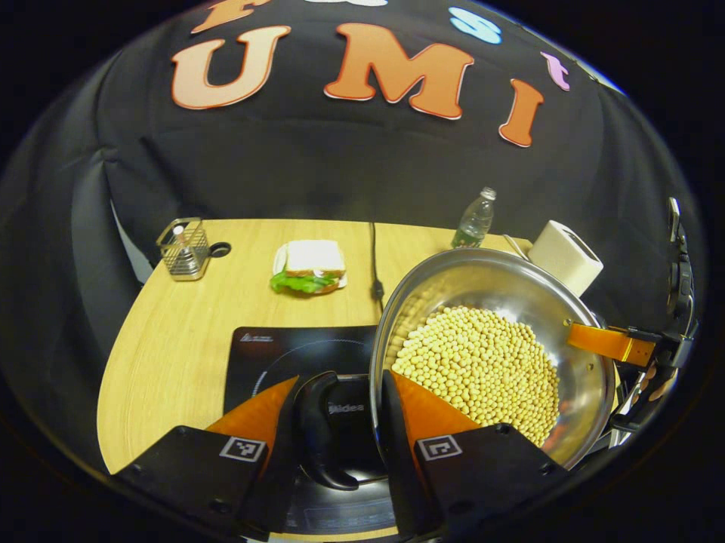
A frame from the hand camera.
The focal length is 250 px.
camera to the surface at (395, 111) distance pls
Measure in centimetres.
Around 48.5 cm
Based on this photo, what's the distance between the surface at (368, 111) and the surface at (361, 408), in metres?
Around 0.676 m
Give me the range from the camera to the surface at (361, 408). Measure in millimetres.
Around 228 mm
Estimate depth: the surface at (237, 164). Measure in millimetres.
Around 533 mm
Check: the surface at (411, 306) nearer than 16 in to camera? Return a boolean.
True
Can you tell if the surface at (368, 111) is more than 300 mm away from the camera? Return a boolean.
True
